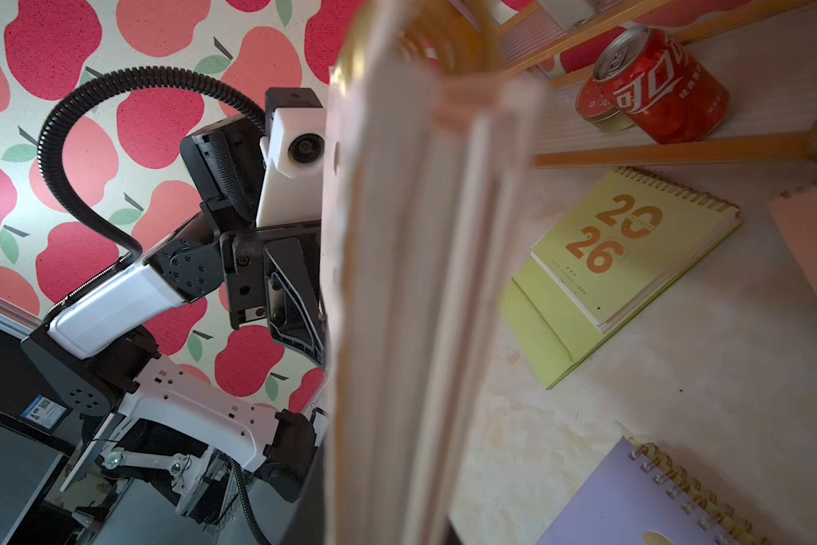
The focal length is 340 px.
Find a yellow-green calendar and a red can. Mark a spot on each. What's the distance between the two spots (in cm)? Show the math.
Yellow-green calendar: at (625, 258), depth ~ 33.1 cm
Red can: at (656, 89), depth ~ 31.6 cm
Gap in the image plane ~ 14.7 cm
Depth gap = 33.1 - 31.6 = 1.5 cm
Straight-line distance = sqrt(gap in the image plane**2 + depth gap**2) = sqrt(14.7**2 + 1.5**2) = 14.8 cm
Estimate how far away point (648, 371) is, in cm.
27.6
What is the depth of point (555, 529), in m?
0.254
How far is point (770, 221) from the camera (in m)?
0.262
